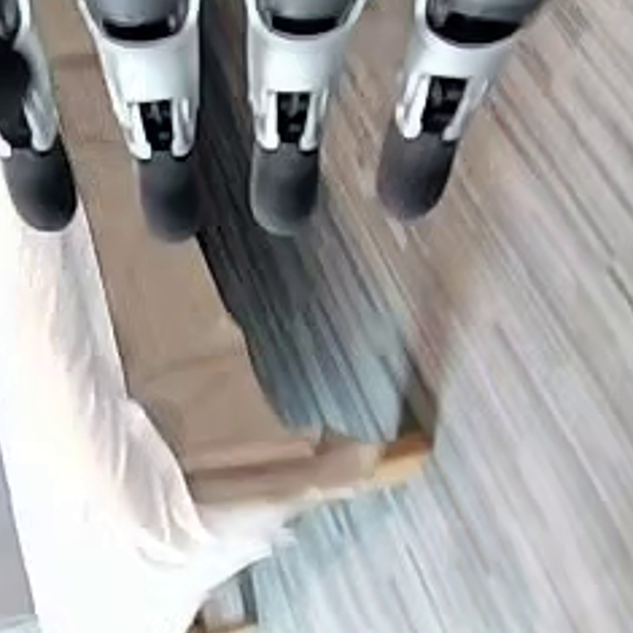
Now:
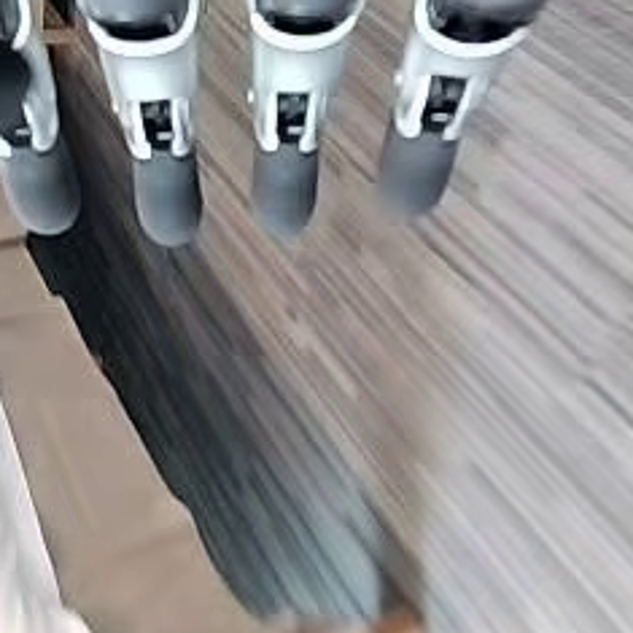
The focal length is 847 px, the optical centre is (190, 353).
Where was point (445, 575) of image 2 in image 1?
[457, 412]
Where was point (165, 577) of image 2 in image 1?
[216, 382]
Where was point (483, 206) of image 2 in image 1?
[554, 95]
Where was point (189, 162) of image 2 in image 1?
on the gripper
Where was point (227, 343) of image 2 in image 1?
hidden
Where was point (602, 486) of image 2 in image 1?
[599, 359]
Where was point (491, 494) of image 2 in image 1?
[507, 350]
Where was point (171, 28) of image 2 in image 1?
on the gripper
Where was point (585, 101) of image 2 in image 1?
out of view
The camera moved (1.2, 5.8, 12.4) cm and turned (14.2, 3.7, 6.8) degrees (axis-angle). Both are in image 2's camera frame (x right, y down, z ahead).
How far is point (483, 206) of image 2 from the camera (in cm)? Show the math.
In image 1: (554, 95)
Lens distortion: small
Corrected for the turn = (554, 95) rotated by (-14.2, -3.7, -6.8) degrees = (457, 281)
Disparity in y = 281 - 206 = 75 px
Pixels from centre = 281 - 353 = -72 px
Depth = (focal length · move down - pixels from centre · move ahead) / disparity = (847 · 5.8 - (-72) · 12.4) / 75 = (4912.6 - (-892.8)) / 75 = 5805.4 / 75 = 77.4 cm
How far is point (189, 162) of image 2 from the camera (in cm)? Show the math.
In image 1: it moves with the camera, so can't triangulate
Depth ≈ 16.7 cm
